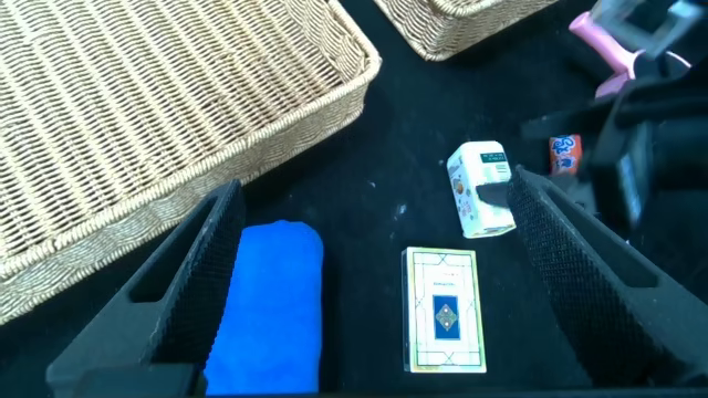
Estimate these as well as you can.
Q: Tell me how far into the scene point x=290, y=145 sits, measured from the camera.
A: Approximately 30.1 cm.
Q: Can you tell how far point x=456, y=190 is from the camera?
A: Roughly 32.7 cm.
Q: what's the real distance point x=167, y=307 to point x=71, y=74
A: My estimate is 34.7 cm.
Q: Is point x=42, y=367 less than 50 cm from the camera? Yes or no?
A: Yes
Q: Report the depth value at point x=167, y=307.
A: Roughly 7.2 cm.
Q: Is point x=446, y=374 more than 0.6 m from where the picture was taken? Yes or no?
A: No
